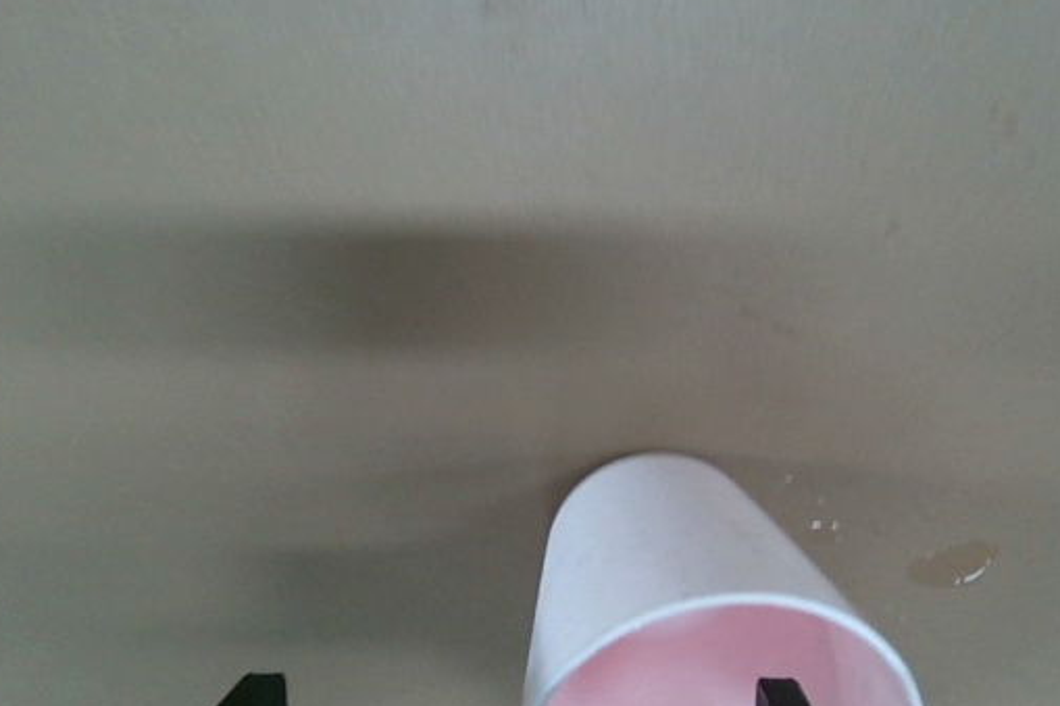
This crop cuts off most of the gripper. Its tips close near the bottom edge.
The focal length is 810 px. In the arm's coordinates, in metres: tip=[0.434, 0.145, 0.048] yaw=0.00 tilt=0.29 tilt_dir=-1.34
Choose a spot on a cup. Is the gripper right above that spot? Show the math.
Cup: pixel (677, 600)
Going straight down, the gripper lands at: (524, 697)
Offset right in the image ~ 0.027 m
Offset up in the image ~ 0.036 m
Image right, in the arm's axes = (cos(yaw), sin(yaw)) = (cos(0.00), sin(0.00)) = (1.000, 0.000)
Image up, in the arm's axes = (-sin(yaw), cos(yaw)) = (0.000, 1.000)
Move = offset right * image right + offset up * image up = 0.027 * (1.000, 0.000) + 0.036 * (0.000, 1.000) = (0.027, 0.036) m
Goal = tip + move = (0.434, 0.145) + (0.027, 0.036) = (0.461, 0.181) m
Length of the move = sqrt(0.027**2 + 0.036**2) = 0.045 m
Lined up (within 0.02 m)? 0.045 >= 0.02, so no
